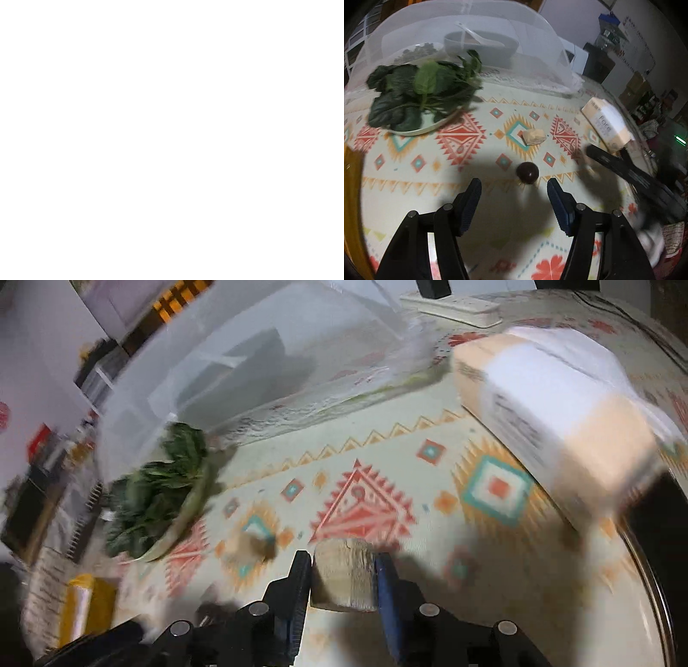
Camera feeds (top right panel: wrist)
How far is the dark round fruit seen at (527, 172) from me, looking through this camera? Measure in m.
0.153 m

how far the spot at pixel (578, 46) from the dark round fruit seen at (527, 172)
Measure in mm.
1596 mm

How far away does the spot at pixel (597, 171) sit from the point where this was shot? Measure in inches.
8.5 in

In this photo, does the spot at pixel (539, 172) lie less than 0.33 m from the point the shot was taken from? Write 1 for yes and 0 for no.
1

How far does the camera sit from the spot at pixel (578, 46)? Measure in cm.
103.1 cm

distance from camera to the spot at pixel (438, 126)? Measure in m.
0.164 m

